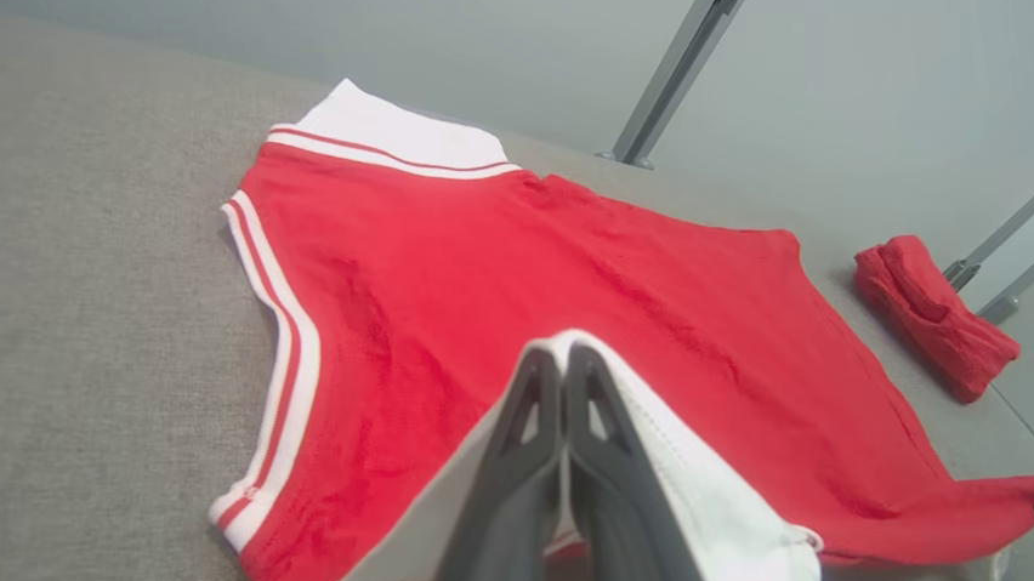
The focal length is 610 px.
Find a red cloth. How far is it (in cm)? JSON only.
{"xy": [967, 351], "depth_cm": 46.7}
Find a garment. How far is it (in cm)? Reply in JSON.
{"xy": [433, 260], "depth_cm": 30.4}
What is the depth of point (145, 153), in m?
0.284
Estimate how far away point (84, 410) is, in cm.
19.0
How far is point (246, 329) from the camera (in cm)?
23.7
